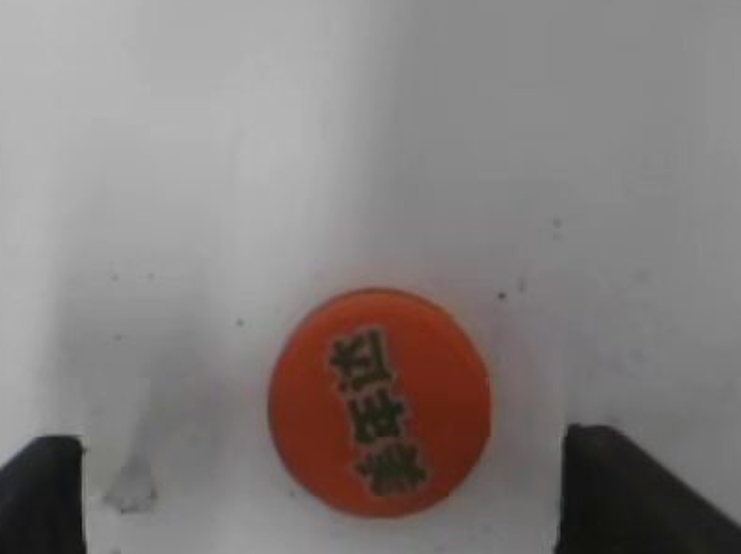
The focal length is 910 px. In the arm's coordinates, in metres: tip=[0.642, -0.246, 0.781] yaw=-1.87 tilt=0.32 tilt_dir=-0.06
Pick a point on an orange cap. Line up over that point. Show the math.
Orange cap: at (380, 402)
Where the gripper would land: (325, 505)
Gap right in the image ≈ 0.008 m
Gap up in the image ≈ 0.016 m
Image right, in the arm's axes = (cos(yaw), sin(yaw)) = (cos(-1.87), sin(-1.87)) = (-0.295, -0.956)
Image up, in the arm's axes = (-sin(yaw), cos(yaw)) = (0.956, -0.295)
Move = gap right · image right + gap up · image up = 0.008 · (-0.295, -0.956) + 0.016 · (0.956, -0.295) = (0.013, -0.012) m
Goal = tip + move = (0.642, -0.246) + (0.013, -0.012) = (0.655, -0.258) m
Length of the move = √(0.013² + (-0.012)²) = 0.018 m
Lined up already (within 0.02 m)? 0.018 < 0.02, so yes
